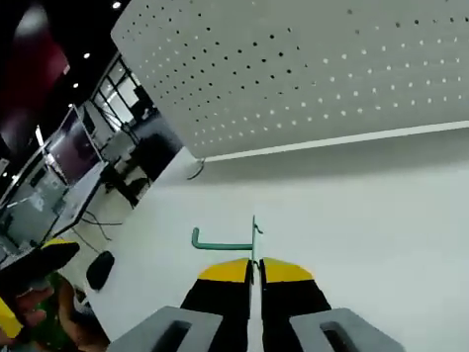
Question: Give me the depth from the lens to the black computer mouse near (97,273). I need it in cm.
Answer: about 29.2 cm

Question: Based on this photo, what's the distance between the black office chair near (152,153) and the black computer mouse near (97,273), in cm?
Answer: about 229.6 cm

